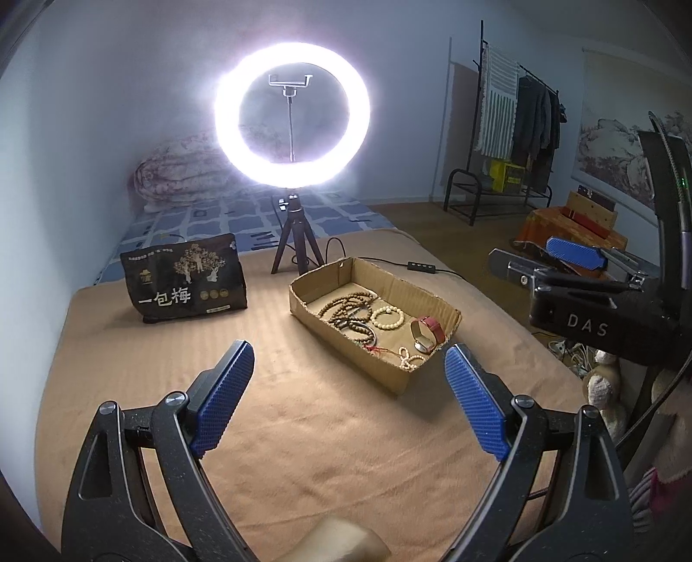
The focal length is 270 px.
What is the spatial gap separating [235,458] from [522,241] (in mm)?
1868

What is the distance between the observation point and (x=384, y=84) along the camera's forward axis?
5.053 ft

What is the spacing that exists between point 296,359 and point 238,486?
214 millimetres

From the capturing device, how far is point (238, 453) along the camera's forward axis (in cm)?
25.0

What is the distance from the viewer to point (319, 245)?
2.336 ft

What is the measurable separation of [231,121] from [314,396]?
438 millimetres

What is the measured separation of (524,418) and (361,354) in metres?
0.30

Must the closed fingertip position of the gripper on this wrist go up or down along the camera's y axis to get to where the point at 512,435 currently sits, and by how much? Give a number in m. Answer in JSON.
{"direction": "down", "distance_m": 0.017}

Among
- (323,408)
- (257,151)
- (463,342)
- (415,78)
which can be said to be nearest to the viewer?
(323,408)

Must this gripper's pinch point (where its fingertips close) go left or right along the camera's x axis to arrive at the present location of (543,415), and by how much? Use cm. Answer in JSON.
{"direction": "right", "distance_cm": 6.7}

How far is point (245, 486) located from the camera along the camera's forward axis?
0.708 feet

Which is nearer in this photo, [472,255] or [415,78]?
[472,255]

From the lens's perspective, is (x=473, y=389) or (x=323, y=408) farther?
(x=323, y=408)

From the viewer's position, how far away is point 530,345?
0.42m

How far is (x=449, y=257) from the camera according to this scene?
140.5 cm

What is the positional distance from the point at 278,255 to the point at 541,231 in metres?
1.61

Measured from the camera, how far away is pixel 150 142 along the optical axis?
41.75 inches

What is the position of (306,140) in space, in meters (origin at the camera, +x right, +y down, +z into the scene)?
(-0.069, -0.226, 0.412)

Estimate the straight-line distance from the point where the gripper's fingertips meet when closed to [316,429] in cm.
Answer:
23.4

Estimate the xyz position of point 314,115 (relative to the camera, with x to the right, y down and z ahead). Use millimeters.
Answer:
(-55, -266, 391)

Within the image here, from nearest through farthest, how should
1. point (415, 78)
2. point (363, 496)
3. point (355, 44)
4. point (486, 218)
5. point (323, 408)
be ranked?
point (363, 496)
point (323, 408)
point (355, 44)
point (415, 78)
point (486, 218)

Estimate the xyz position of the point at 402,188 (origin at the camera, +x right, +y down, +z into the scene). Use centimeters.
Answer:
(45.1, -69.7, 208.7)

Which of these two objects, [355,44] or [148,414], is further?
[355,44]

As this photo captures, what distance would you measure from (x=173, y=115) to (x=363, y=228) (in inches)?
50.75

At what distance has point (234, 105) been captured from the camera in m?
0.34

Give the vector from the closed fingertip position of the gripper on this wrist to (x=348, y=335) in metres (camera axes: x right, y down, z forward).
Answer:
(0.003, 0.069, 0.307)

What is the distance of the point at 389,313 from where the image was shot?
48.7cm
